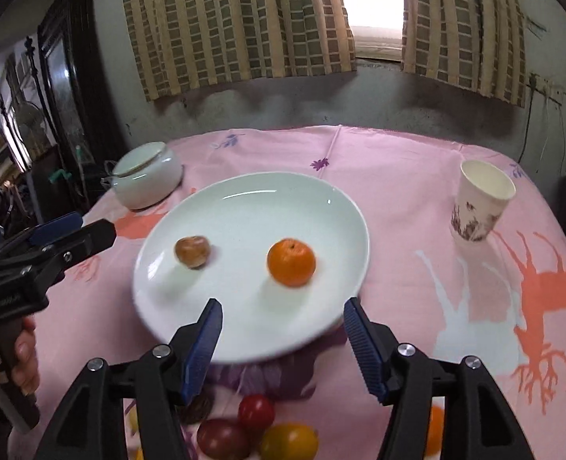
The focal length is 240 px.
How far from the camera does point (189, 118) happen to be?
1.01 meters

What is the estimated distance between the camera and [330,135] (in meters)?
0.44

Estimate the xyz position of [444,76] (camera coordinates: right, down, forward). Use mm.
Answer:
(486, -476, 505)

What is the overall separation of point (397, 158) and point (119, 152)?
1.47 m

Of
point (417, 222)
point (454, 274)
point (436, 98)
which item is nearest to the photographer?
point (454, 274)

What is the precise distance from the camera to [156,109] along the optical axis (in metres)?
1.02

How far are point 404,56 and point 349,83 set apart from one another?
25.3cm

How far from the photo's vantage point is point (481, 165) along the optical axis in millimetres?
202

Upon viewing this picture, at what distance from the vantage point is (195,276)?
0.25 meters

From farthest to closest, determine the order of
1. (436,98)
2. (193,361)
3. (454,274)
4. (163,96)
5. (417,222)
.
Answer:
(163,96) > (436,98) > (417,222) > (454,274) > (193,361)

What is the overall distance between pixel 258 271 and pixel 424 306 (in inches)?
6.63

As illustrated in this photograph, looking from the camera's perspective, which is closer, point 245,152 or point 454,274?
point 454,274

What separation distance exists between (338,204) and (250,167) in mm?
185

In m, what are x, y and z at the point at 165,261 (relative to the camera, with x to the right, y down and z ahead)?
(-0.143, 0.036, 0.268)

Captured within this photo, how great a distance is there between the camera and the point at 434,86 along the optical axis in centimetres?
61.8

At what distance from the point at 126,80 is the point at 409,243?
1.45 meters

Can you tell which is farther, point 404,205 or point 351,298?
point 404,205

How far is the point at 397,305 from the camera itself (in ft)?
0.65

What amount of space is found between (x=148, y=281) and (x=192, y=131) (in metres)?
1.03

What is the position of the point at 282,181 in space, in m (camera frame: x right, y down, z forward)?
(-0.001, -0.065, 0.321)

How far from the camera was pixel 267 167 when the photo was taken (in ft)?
1.26

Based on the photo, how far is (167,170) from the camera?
371 millimetres

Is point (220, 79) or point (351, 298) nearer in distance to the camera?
point (351, 298)
